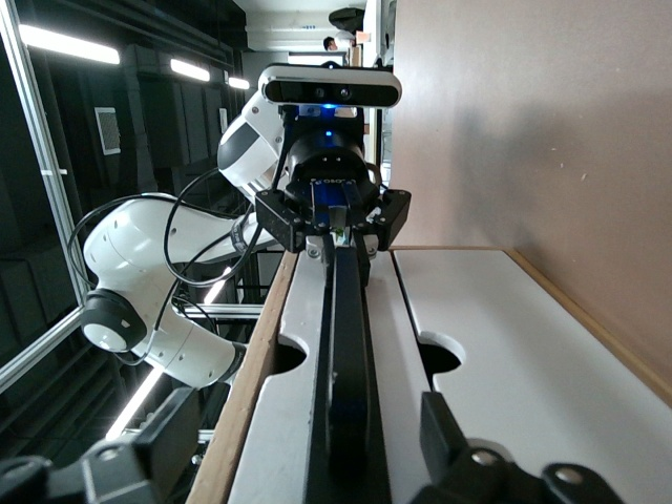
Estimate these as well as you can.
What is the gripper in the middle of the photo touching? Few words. A long black bar
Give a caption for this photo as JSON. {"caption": "A white robot arm with a black gripper and camera above a white drawer front"}
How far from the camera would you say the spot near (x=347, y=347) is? 15.9cm
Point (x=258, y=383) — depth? 19.4cm
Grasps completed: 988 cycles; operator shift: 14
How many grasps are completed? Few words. 988 cycles
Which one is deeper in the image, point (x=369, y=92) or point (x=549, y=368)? point (x=369, y=92)
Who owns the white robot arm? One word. Unknown
